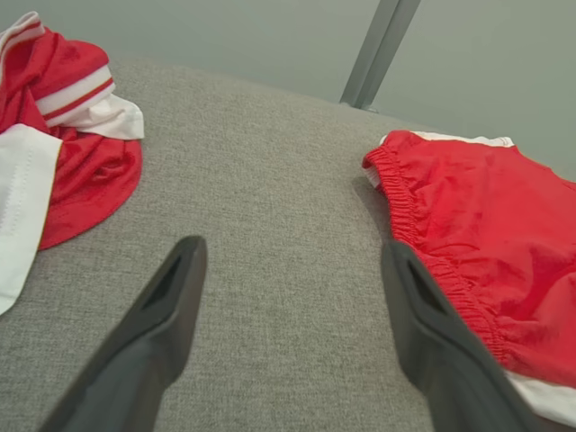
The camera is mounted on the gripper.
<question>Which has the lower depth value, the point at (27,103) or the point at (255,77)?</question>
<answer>point at (27,103)</answer>
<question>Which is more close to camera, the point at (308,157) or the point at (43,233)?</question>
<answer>point at (43,233)</answer>
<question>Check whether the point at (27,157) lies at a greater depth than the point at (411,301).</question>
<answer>yep</answer>
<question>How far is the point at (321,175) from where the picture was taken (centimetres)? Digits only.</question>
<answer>32.1</answer>
